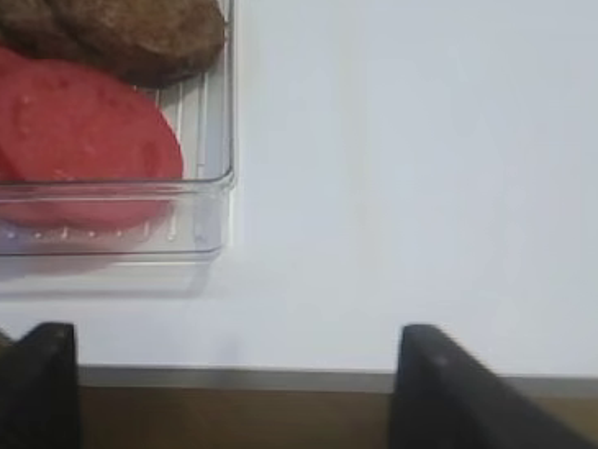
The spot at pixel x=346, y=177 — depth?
Roughly 13.9 in.

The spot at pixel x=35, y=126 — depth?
Roughly 12.4 in.

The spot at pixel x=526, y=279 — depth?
Roughly 12.8 in.

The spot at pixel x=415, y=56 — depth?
Roughly 15.8 in.

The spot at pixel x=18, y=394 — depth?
Roughly 3.6 in.

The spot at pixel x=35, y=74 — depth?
Roughly 13.0 in.

